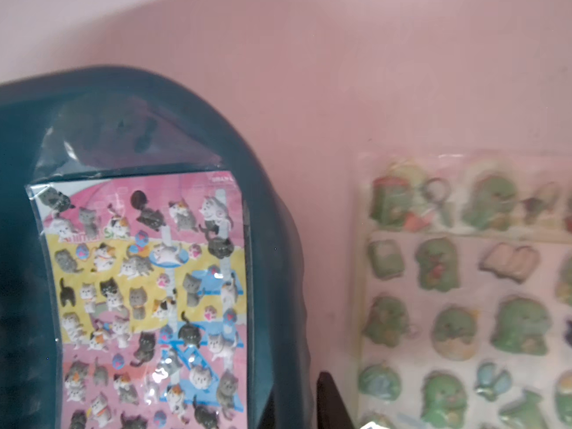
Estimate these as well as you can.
Query: What's the distance from my viewpoint to the surface at 63,352? Answer in cm. No need to be exact. Digits only.
Result: 15
Query: Measure the straight-line distance from the green dinosaur sheet located at 487,323 to the surface at 92,240. Answer in cm. No need to be exact. Digits only.
Result: 17
Query: From where the camera sits, does the surface at 92,240 lie nearer than the green dinosaur sheet located at 487,323?
Result: No.
Query: How far away does the surface at 106,182 sit from the point where this was shot? Answer in cm. No need to be exact. Digits only.
Result: 14
Query: Along the viewing direction, how far away is the surface at 473,42? Answer in cm. No need to be exact. Digits only.
Result: 11
Query: I'd like the distance from the camera to the surface at 528,280. Answer in cm. No need to be exact. Digits only.
Result: 10
Query: Could you estimate how far the surface at 399,260 is from the camera? Answer in cm. No need to be exact. Digits only.
Result: 11
Query: From where this photo was taken, how far away is the surface at 462,371? Answer in cm. No need to be exact. Digits only.
Result: 11
